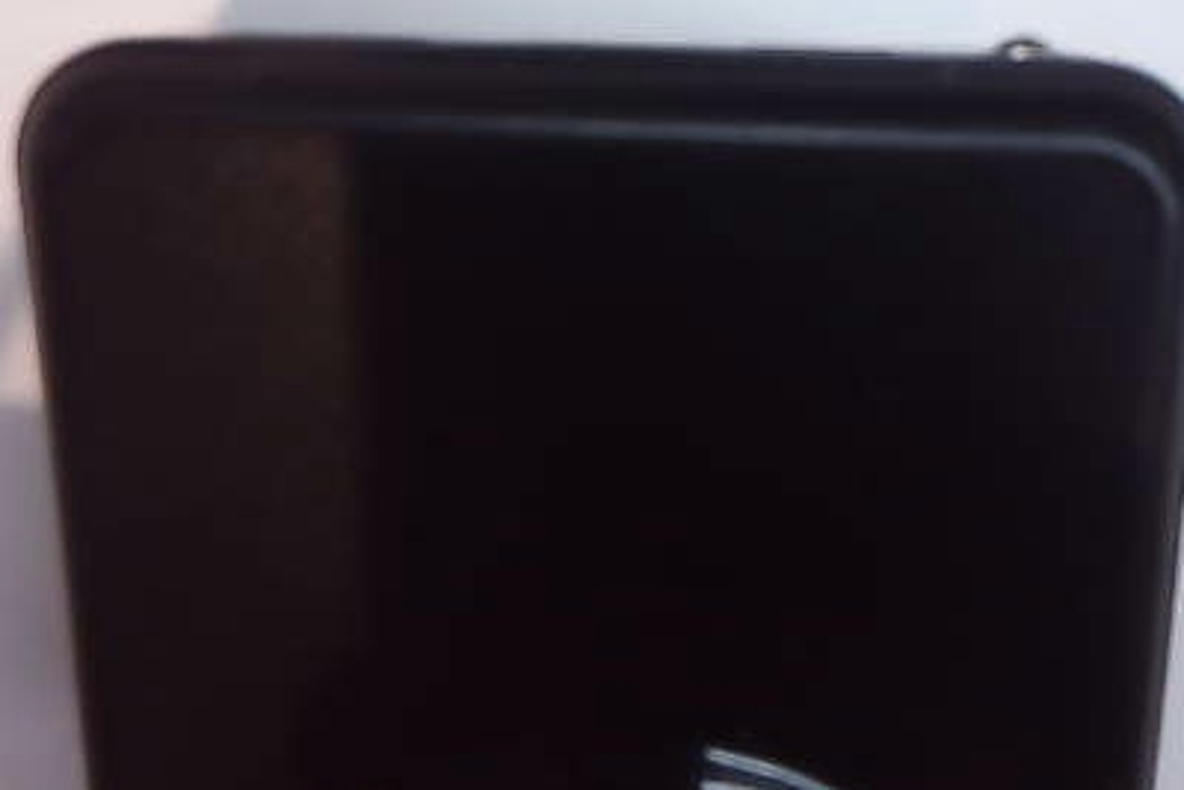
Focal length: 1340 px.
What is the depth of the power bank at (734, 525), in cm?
7.9
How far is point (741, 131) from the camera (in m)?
0.074
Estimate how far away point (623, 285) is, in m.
0.075
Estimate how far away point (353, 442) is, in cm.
7.7
